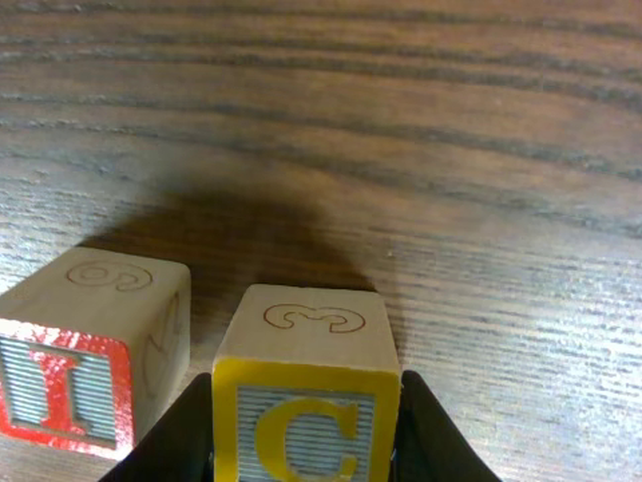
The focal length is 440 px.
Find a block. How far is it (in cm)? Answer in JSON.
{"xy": [82, 336], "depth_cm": 7.4}
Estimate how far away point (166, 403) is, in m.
0.096
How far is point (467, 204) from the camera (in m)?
0.084
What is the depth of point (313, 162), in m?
0.086
